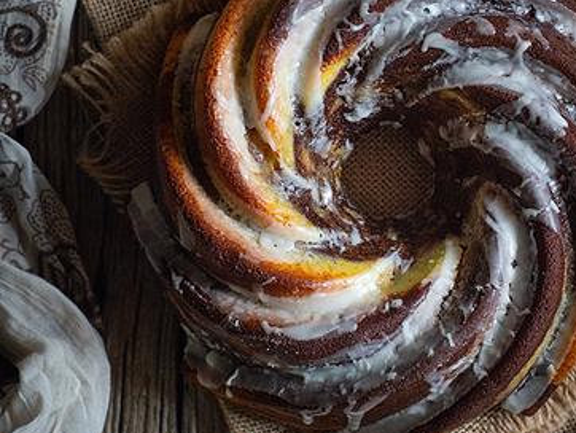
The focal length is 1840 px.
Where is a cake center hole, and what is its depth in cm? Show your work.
Position in the image: (387, 174)
Edge pixels: (381, 126), (393, 217)
Size in pixels = sqrt((393 - 381)^2 + (217 - 126)^2) = 92 px
True size: about 4.3 cm
Depth = focal length * true size / size in pixels = 1840 * 4.3 / 92 = 86.0 cm
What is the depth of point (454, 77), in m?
0.83
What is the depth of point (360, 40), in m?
0.82
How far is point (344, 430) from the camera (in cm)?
84.2
